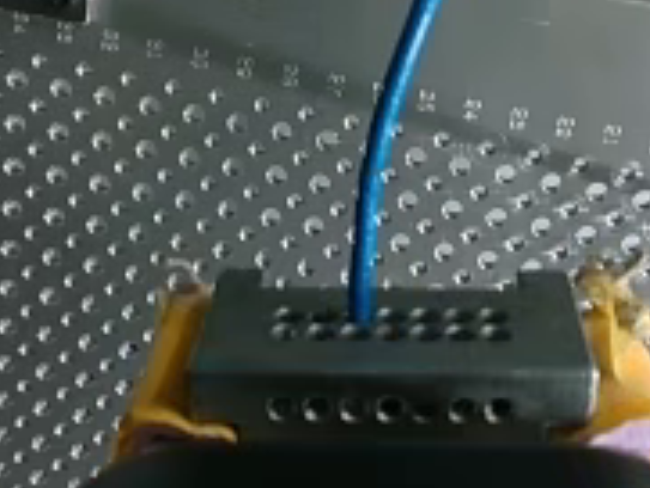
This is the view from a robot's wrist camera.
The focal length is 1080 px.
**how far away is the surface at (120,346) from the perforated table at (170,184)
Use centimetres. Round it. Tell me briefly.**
As the crow flies, the perforated table at (170,184) to the surface at (120,346) is 9cm.

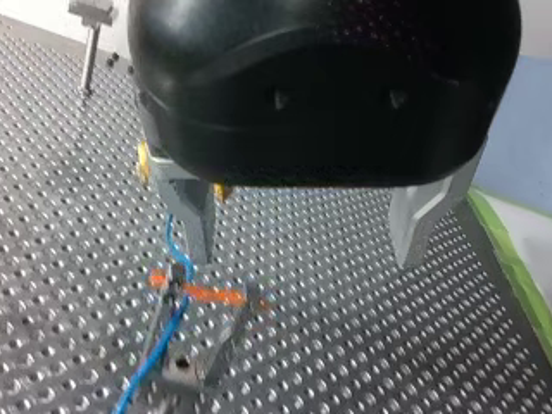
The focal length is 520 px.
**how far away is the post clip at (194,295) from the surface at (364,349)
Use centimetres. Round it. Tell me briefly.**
As the crow flies, the surface at (364,349) to the post clip at (194,295) is 15cm.

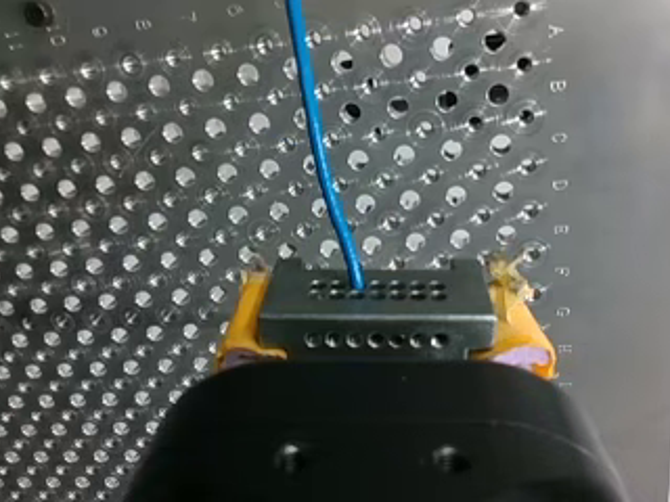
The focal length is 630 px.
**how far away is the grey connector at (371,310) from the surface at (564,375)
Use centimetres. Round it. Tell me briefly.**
As the crow flies, the surface at (564,375) to the grey connector at (371,310) is 24cm.

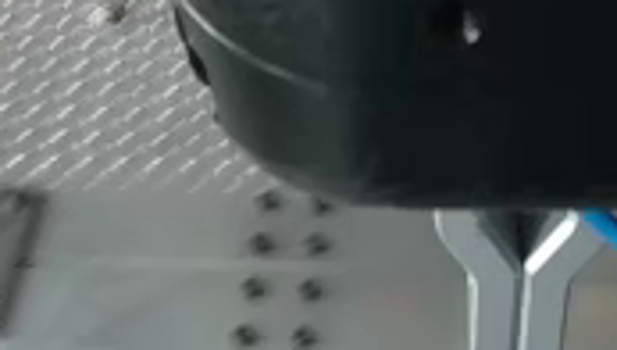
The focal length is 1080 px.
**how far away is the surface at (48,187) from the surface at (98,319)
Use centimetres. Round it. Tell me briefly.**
As the crow flies, the surface at (98,319) to the surface at (48,187) is 10cm.

